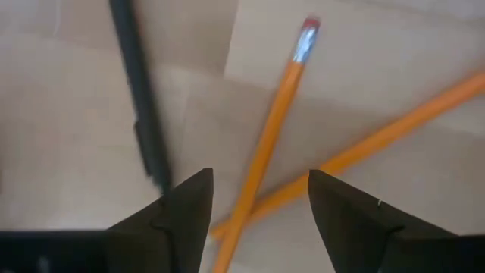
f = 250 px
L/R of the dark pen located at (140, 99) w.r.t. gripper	Left
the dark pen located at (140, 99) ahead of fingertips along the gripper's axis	2.7 cm
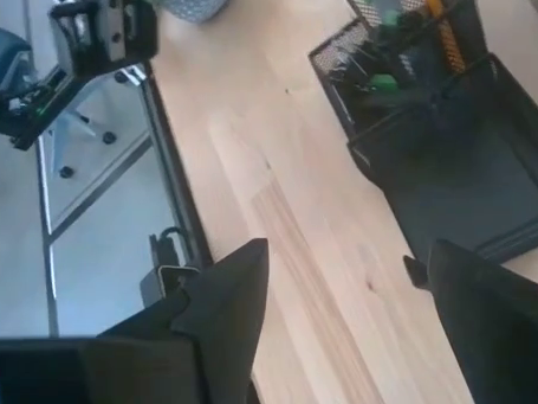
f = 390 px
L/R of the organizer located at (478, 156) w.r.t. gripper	Right
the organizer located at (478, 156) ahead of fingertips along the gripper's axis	15.6 cm
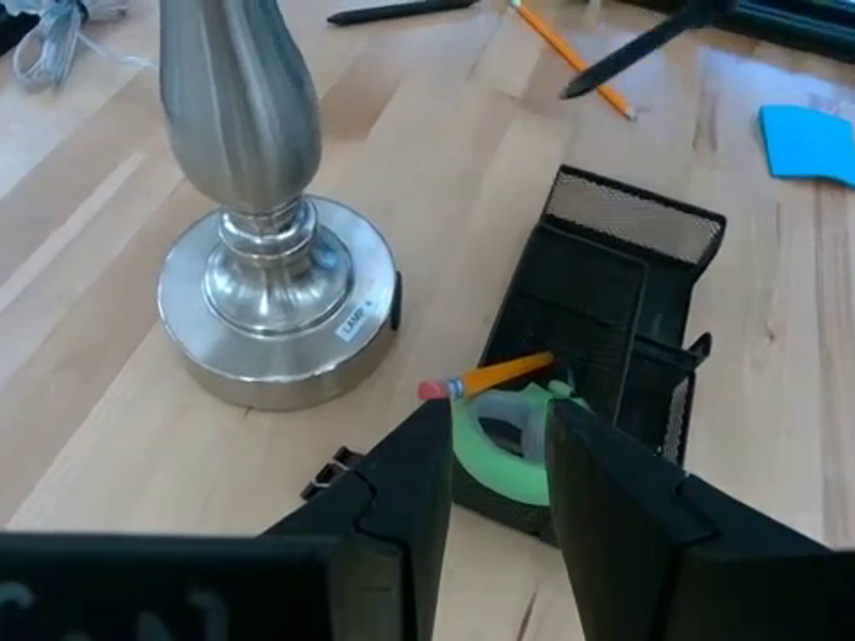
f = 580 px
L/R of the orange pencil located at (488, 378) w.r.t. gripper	Right
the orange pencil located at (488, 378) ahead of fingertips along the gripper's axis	10.4 cm
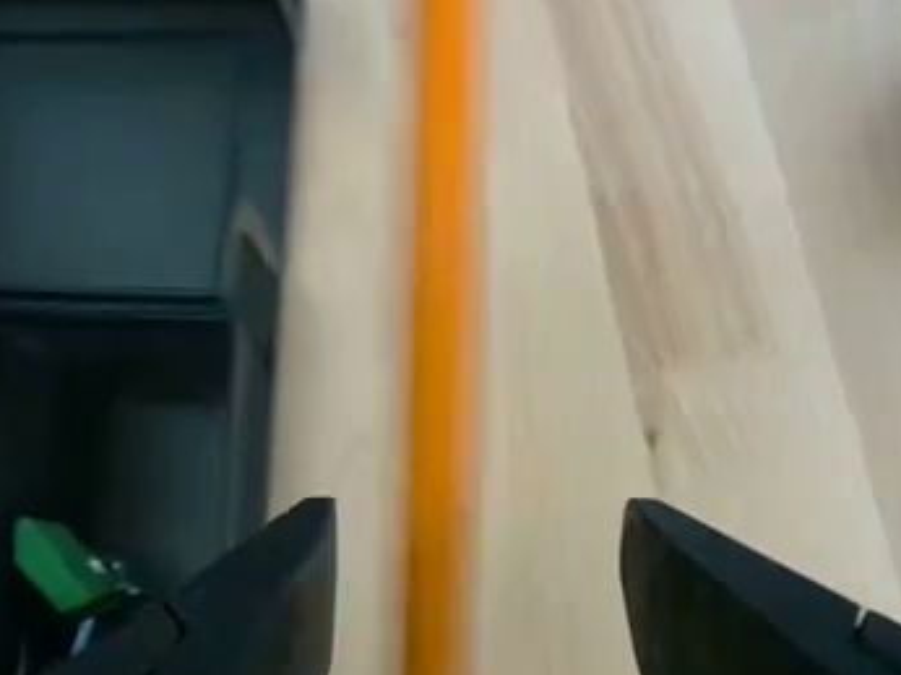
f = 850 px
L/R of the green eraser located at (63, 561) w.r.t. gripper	Left
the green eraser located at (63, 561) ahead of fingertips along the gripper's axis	5.4 cm
